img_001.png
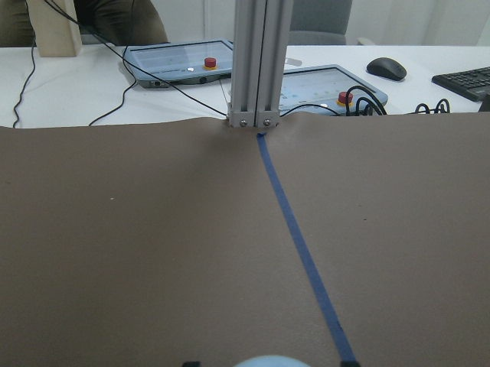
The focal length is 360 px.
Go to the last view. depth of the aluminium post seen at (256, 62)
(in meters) Maybe 0.423 meters.
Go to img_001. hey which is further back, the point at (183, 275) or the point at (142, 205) The more distant is the point at (142, 205).
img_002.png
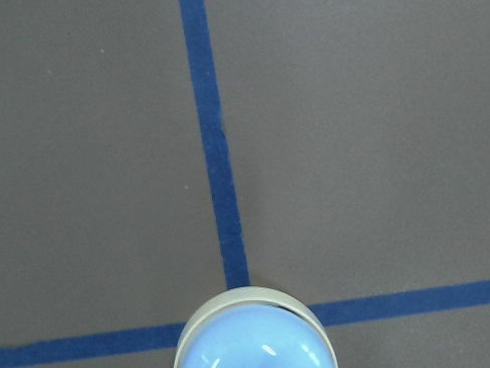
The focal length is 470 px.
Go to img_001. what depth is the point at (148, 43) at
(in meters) It's roughly 1.140 meters from the lens.
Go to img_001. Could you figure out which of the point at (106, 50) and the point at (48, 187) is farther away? It's the point at (106, 50).
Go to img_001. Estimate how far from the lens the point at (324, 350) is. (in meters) That's 0.244 meters.
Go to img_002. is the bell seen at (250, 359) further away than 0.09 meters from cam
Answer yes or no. yes
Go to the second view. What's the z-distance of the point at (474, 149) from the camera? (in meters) That's 0.196 meters.
